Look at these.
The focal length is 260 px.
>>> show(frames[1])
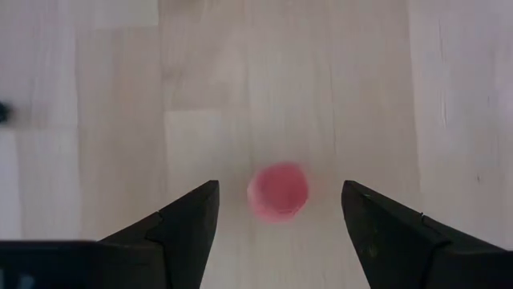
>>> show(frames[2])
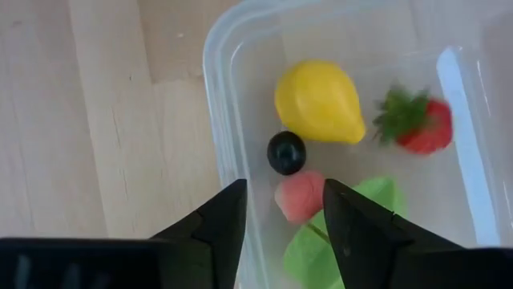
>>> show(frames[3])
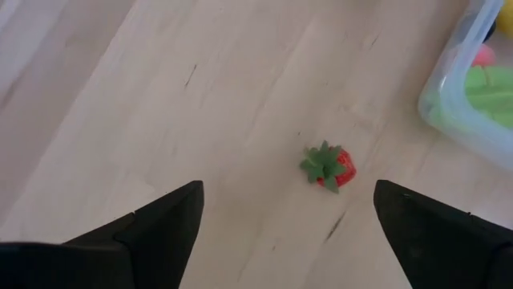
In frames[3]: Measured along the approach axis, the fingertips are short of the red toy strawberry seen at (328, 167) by 8.8 cm.
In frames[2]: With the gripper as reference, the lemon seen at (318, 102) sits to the right.
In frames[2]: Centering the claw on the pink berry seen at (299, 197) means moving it 1.2 cm to the right and 1.9 cm down.
